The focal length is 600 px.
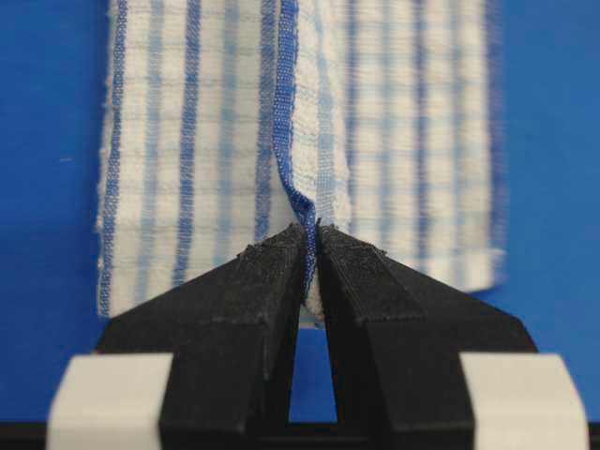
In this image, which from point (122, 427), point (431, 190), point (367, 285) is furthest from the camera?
point (431, 190)

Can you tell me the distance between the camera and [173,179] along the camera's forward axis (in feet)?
0.720

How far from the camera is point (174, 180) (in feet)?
0.720

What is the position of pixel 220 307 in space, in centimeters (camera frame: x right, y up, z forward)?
(-1.0, -1.3, 8.7)

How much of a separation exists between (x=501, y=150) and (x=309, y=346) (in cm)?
10.5

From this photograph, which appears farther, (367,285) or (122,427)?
(367,285)

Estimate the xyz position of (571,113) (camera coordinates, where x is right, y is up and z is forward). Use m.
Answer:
(0.114, 0.043, 0.240)

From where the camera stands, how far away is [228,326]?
0.259ft

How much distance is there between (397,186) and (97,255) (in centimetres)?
11.6

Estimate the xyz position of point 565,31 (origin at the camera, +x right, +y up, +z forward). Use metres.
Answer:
(0.114, 0.078, 0.244)

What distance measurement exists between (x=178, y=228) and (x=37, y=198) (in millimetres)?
58

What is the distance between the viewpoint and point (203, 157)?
0.726 ft

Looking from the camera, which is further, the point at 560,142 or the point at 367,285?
the point at 560,142

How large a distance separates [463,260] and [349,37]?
96mm

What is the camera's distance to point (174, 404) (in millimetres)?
66

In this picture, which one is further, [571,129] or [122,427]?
[571,129]

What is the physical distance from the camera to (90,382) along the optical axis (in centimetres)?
6.9

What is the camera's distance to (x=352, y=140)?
0.740 ft

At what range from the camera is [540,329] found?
0.224 meters

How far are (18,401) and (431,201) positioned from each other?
16.9 cm

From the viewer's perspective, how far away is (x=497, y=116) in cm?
23.1

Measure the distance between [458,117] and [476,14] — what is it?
44 mm

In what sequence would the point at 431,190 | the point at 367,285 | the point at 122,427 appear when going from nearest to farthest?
the point at 122,427, the point at 367,285, the point at 431,190
